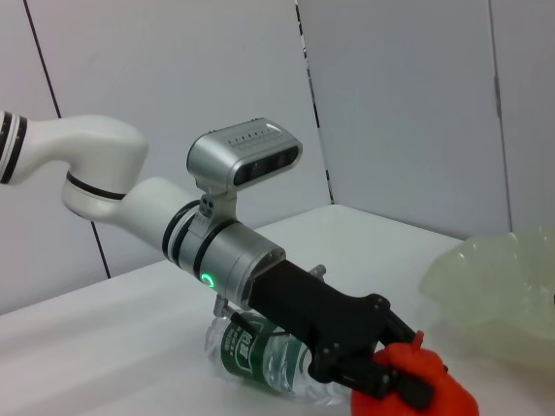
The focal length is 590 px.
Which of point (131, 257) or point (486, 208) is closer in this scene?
point (486, 208)

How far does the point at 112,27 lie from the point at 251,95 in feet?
0.777

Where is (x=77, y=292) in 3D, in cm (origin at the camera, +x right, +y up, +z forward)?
(-29.7, -12.5, 88.5)

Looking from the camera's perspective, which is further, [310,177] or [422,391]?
[310,177]

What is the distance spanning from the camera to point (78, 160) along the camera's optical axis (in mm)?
499

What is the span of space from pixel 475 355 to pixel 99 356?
0.404 meters

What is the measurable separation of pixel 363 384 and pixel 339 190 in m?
0.672

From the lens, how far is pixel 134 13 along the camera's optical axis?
0.879 metres

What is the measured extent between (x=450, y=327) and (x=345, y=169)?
464 millimetres

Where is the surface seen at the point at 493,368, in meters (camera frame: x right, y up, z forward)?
(0.180, -0.134, 0.490)

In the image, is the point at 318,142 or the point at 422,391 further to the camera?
the point at 318,142

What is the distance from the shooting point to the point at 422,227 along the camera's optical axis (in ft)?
2.784

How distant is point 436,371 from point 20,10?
2.404 ft

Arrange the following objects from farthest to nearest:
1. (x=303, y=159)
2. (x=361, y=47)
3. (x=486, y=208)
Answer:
1. (x=303, y=159)
2. (x=361, y=47)
3. (x=486, y=208)

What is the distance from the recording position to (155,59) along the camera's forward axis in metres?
0.903

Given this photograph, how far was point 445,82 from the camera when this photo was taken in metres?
0.721

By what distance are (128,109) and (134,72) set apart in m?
0.056

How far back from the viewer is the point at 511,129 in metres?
0.653

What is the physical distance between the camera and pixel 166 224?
1.588 feet

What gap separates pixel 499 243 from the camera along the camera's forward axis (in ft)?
1.982

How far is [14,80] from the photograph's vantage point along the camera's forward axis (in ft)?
2.728

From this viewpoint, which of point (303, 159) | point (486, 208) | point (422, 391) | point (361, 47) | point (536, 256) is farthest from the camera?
point (303, 159)

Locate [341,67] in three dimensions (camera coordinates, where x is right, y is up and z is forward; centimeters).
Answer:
(9.9, 21.9, 91.4)
